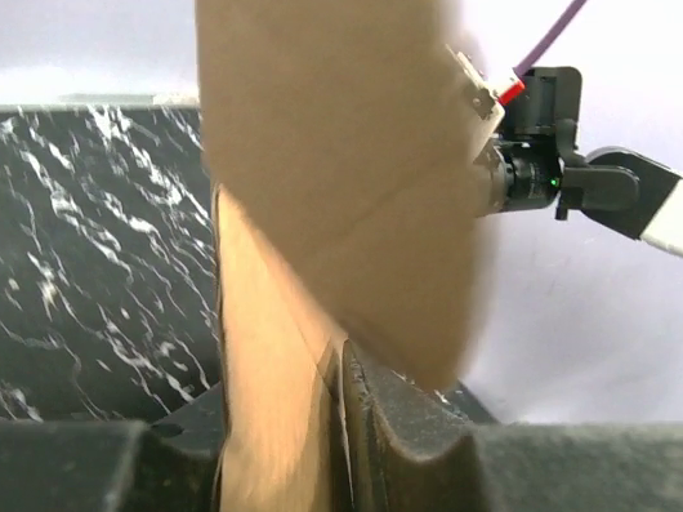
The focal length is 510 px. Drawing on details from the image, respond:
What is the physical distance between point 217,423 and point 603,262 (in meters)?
0.74

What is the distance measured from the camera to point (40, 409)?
34.0 cm

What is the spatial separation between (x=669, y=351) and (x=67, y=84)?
33.86 inches

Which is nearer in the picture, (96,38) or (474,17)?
(96,38)

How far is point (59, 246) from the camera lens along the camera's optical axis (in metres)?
0.44

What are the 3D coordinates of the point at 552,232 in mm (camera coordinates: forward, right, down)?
(728, 299, -33)

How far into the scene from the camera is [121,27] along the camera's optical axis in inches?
23.47

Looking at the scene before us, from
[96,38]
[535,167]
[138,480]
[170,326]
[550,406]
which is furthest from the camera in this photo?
[550,406]

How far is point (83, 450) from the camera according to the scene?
1.23 inches

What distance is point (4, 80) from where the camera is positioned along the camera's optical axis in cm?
51.7

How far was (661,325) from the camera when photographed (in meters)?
0.70

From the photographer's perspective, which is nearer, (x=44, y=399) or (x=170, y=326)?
(x=44, y=399)

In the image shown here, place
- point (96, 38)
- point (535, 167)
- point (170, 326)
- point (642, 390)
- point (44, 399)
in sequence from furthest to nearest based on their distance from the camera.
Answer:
point (642, 390) → point (96, 38) → point (170, 326) → point (535, 167) → point (44, 399)

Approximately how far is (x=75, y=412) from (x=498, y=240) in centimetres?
60.2

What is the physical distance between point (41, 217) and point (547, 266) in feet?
2.11

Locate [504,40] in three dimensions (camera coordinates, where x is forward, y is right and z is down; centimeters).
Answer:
(69.6, 22.0, -29.0)

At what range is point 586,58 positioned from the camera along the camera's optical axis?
2.163 feet

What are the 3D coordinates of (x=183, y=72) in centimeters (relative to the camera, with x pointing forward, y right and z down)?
(75.8, -23.8, -27.5)

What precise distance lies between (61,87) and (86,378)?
0.38 metres

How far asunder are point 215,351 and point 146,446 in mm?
465

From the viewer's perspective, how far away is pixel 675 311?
69.3 centimetres

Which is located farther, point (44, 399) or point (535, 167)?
point (535, 167)

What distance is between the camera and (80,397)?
36.5 cm
